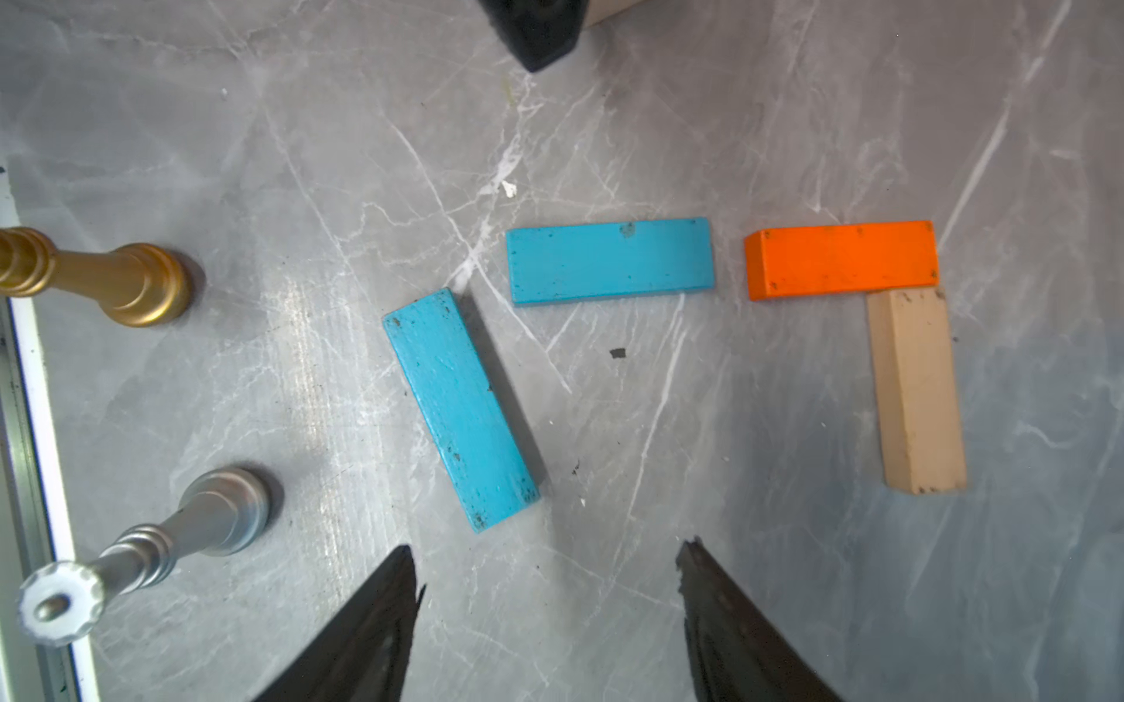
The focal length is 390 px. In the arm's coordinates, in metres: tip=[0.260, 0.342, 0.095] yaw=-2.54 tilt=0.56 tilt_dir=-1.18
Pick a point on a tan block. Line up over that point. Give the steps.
Tan block: at (915, 388)
Going straight down, the gripper lands at: (531, 491)
Error right in the image ≈ 0.177 m
Error up in the image ≈ 0.040 m
Image right, in the arm's axes = (cos(yaw), sin(yaw)) = (cos(-2.54), sin(-2.54)) = (-0.824, -0.566)
Image up, in the arm's axes = (-sin(yaw), cos(yaw)) = (0.566, -0.824)
Move = error right × image right + error up × image up = 0.177 × (-0.824, -0.566) + 0.040 × (0.566, -0.824) = (-0.123, -0.133) m
Goal = tip + move = (0.260, 0.342) + (-0.123, -0.133) = (0.137, 0.209) m
Distance to move = √((-0.123)² + (-0.133)²) = 0.181 m
Lined up before the move (within 0.02 m)? 0.181 ≥ 0.02, so no
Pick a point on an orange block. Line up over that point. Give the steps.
Orange block: at (842, 258)
Going straight down, the gripper lands at: (531, 491)
Error right in the image ≈ 0.141 m
Error up in the image ≈ 0.095 m
Image right, in the arm's axes = (cos(yaw), sin(yaw)) = (cos(-2.54), sin(-2.54)) = (-0.824, -0.566)
Image up, in the arm's axes = (-sin(yaw), cos(yaw)) = (0.566, -0.824)
Move = error right × image right + error up × image up = 0.141 × (-0.824, -0.566) + 0.095 × (0.566, -0.824) = (-0.062, -0.158) m
Goal = tip + move = (0.260, 0.342) + (-0.062, -0.158) = (0.198, 0.184) m
Distance to move = √((-0.062)² + (-0.158)²) = 0.170 m
Lined up before the move (within 0.02 m)? 0.170 ≥ 0.02, so no
